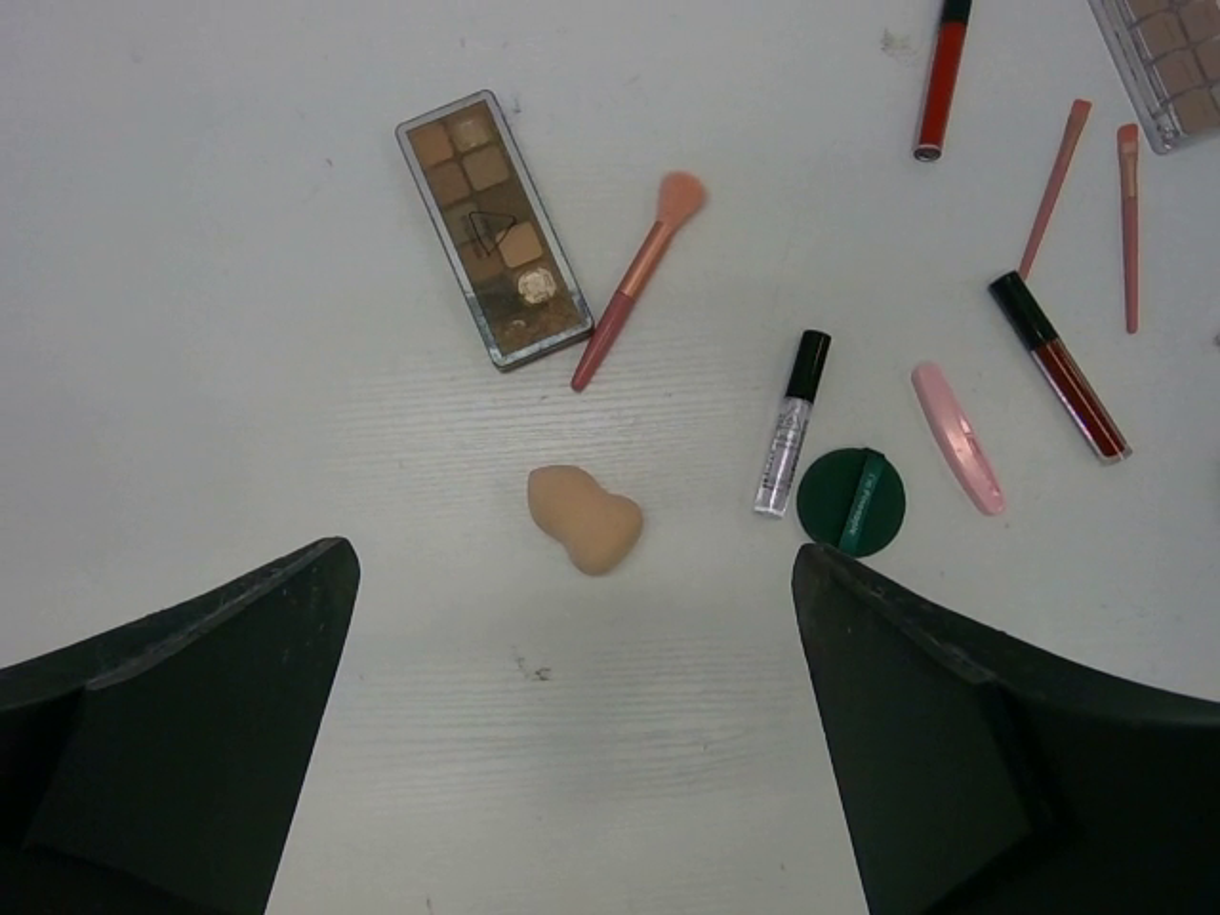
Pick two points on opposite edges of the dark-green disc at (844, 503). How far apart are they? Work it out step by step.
Physical size ≈ 5.2 cm
Endpoints: (795, 503), (904, 503)
Size in the image = 904 - 795 = 109 px
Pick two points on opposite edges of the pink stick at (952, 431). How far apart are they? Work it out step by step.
Physical size ≈ 8.0 cm
Endpoints: (919, 364), (995, 516)
Size in the image = sqrt((995 - 919)^2 + (516 - 364)^2) = 170 px
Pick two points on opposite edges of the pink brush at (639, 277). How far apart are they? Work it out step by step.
Physical size ≈ 11.5 cm
Endpoints: (584, 388), (691, 175)
Size in the image = sqrt((691 - 584)^2 + (388 - 175)^2) = 238 px
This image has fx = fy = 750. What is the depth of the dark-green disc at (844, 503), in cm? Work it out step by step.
Distance = focal length * physical size / size in the image = 750 * 5.2 / 109 = 35.8 cm
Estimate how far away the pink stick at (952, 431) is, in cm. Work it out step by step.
Distance = focal length * physical size / size in the image = 750 * 8.0 / 170 = 35.3 cm
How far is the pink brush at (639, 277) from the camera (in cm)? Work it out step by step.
Distance = focal length * physical size / size in the image = 750 * 11.5 / 238 = 36.2 cm
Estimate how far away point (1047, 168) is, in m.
0.365
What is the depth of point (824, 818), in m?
0.343
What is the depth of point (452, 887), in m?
0.341
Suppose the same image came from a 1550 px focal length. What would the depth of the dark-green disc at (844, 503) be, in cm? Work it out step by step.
Distance = focal length * physical size / size in the image = 1550 * 5.2 / 109 = 73.9 cm
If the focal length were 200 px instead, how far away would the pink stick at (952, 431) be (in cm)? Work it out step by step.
Distance = focal length * physical size / size in the image = 200 * 8.0 / 170 = 9.4 cm
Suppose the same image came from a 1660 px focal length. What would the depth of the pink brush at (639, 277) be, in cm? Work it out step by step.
Distance = focal length * physical size / size in the image = 1660 * 11.5 / 238 = 80.2 cm
